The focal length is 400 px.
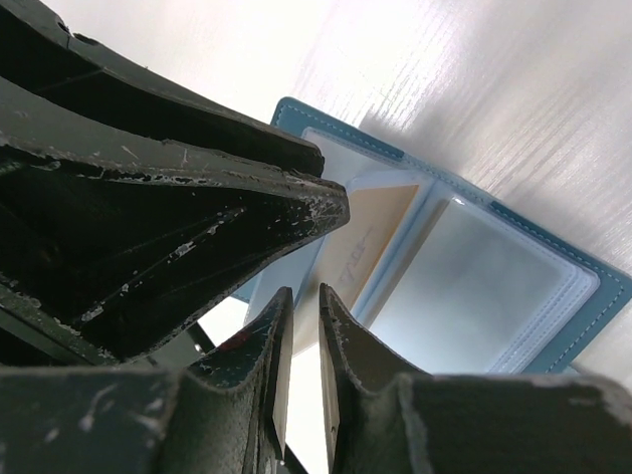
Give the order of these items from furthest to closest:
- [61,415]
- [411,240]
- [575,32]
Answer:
[411,240] → [575,32] → [61,415]

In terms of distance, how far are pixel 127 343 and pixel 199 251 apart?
0.03m

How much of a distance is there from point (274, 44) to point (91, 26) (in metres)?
0.20

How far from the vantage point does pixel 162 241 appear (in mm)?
101

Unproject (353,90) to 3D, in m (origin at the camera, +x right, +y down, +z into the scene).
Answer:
(0.018, -0.071, 0.191)

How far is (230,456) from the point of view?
2.01 inches

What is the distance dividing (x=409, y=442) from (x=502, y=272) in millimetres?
141

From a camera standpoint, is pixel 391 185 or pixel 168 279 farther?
pixel 391 185

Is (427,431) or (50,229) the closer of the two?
(427,431)

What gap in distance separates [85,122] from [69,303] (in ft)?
0.14

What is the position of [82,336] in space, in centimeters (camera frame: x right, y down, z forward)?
(-5.7, 2.4, 9.4)

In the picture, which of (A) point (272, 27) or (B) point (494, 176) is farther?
(A) point (272, 27)

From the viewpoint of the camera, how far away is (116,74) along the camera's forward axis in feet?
0.32

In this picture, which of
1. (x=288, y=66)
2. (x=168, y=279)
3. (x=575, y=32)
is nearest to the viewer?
(x=168, y=279)

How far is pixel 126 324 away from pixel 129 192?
40 mm

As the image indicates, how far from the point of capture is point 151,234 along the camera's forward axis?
100 millimetres

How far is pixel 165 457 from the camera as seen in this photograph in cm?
3.0

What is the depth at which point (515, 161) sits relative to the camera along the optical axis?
6.03 inches

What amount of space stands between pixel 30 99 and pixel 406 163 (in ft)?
0.46

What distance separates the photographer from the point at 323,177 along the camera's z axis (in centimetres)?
15.9

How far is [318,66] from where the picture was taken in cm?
20.0

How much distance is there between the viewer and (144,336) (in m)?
0.11

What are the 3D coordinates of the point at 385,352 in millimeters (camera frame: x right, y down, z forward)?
(15, 26, 86)
